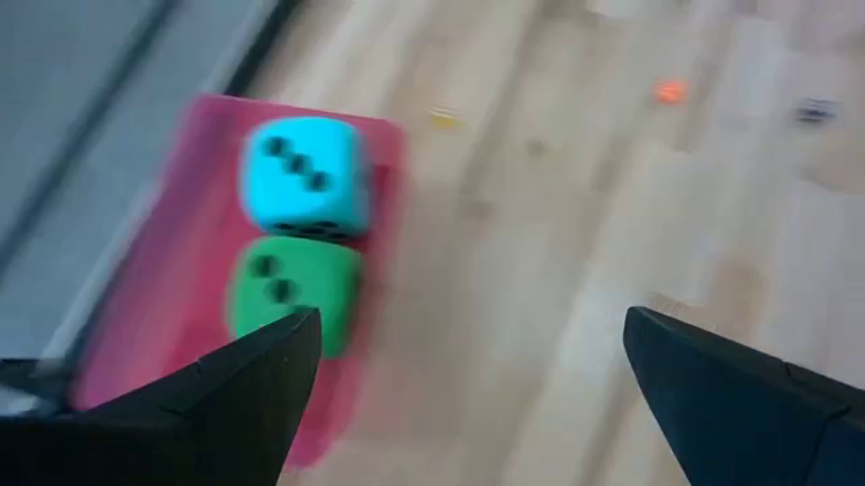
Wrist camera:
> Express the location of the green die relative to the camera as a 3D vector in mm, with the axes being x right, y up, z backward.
(-96, -17, -298)
